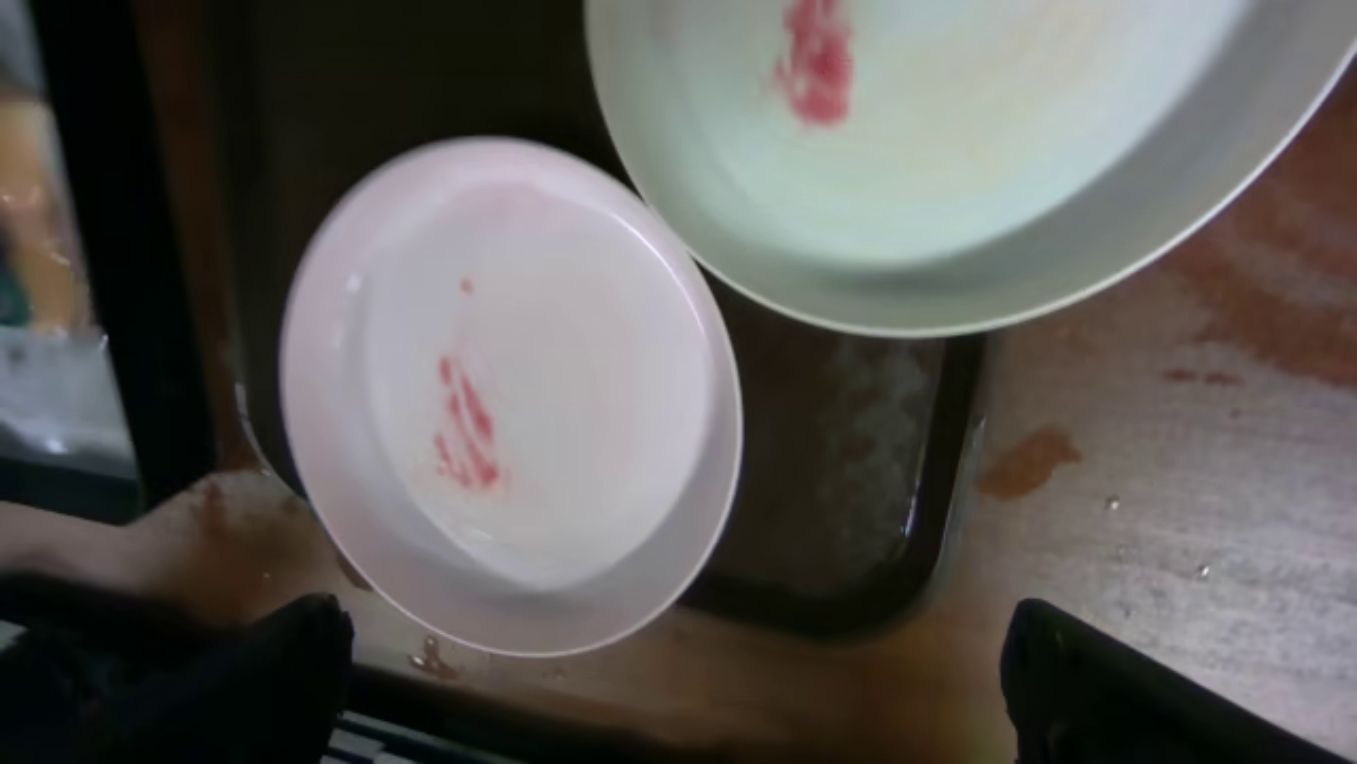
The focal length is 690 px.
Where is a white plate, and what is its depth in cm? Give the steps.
Pixel: (512, 389)
Edges: (510, 141), (510, 652)
Size in the image = 652 - 141 = 511 px
Actual size ≈ 19.4 cm
Depth = focal length * actual size / size in the image = 690 * 19.4 / 511 = 26.2 cm
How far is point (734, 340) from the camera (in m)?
0.24
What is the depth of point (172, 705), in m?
0.06
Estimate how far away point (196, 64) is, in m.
0.29
